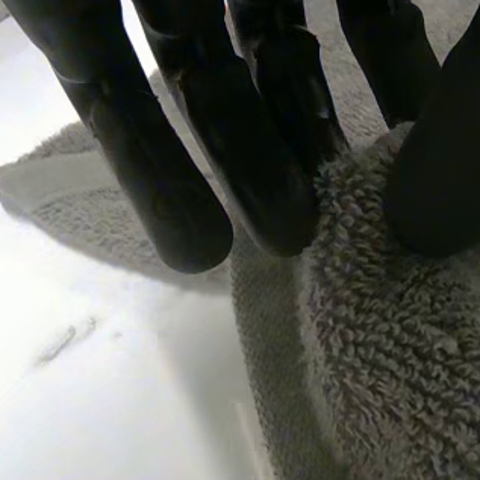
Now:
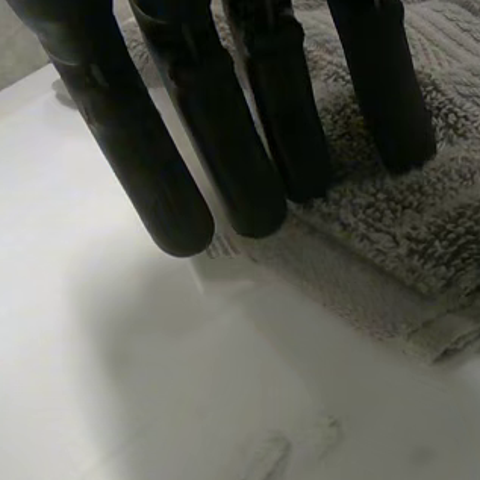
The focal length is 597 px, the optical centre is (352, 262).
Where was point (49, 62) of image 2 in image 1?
[8, 18]
